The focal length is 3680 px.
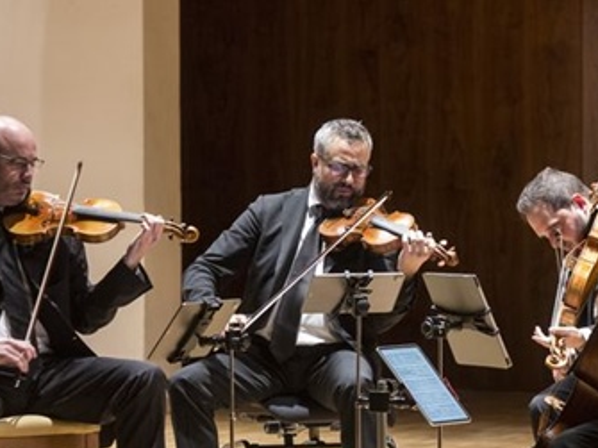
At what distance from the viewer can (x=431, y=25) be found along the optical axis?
57.3 ft

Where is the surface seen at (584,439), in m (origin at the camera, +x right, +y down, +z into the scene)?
(0.63, 0.48, 8.11)

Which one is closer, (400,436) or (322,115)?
(400,436)

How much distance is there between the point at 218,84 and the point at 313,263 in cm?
861

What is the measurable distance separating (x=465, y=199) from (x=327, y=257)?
7.69 m

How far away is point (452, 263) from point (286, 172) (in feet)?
29.1

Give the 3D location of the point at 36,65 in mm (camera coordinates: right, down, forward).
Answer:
(-1119, -677, 15700)

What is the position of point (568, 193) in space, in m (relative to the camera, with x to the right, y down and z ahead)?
(0.69, -0.08, 9.46)

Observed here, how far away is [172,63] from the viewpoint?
15764 mm

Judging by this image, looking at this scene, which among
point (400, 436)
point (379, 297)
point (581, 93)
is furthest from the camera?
point (581, 93)

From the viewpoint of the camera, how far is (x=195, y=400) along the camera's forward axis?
9.71m

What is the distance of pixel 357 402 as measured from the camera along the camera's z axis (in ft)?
29.3

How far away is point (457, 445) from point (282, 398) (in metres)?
4.30

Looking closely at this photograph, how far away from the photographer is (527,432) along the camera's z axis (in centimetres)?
1472

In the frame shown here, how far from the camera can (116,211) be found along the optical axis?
948 centimetres

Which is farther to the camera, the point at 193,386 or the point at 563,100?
the point at 563,100

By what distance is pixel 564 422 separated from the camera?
835 cm

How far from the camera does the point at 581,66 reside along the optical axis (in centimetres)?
1718

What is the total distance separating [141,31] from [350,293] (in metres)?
6.68

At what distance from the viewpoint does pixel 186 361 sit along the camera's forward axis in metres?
9.79

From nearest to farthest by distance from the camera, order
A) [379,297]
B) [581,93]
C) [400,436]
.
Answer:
[379,297]
[400,436]
[581,93]

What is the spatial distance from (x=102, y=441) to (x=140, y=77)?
5997 mm
